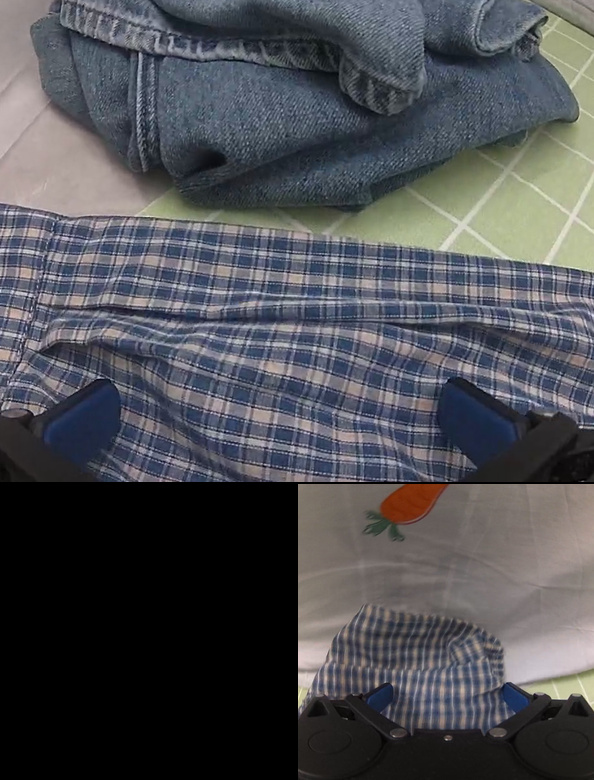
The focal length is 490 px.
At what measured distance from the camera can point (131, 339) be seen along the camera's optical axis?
0.14 m

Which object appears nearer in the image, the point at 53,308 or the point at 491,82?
the point at 53,308

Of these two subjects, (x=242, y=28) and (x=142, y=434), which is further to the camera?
(x=242, y=28)

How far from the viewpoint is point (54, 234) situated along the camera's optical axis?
0.569ft

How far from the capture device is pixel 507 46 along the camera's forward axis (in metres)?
0.19

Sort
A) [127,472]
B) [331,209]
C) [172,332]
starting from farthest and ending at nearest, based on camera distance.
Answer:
1. [331,209]
2. [172,332]
3. [127,472]

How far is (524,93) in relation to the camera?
0.19m

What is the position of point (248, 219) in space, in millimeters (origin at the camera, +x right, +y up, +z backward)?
(-19, 8, -188)

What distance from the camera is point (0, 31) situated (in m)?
0.22

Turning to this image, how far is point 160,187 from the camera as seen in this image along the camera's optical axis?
0.20 meters

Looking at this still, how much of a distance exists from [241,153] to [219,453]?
9.8 cm

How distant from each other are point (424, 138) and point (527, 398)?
0.333 ft

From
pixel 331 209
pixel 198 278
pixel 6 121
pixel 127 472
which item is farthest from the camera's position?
pixel 6 121

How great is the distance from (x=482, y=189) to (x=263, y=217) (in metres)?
0.10

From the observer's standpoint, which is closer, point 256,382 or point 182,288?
point 256,382

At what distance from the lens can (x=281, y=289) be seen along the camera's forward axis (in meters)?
0.17

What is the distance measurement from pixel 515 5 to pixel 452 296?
15.5 centimetres

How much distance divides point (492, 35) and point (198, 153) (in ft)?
0.46

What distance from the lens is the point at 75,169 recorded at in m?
0.20

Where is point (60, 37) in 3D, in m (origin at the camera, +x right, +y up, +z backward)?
(-0.123, 0.110, -0.219)

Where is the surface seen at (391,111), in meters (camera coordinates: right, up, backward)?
(0.034, 0.047, -0.167)

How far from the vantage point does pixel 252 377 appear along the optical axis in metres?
0.13
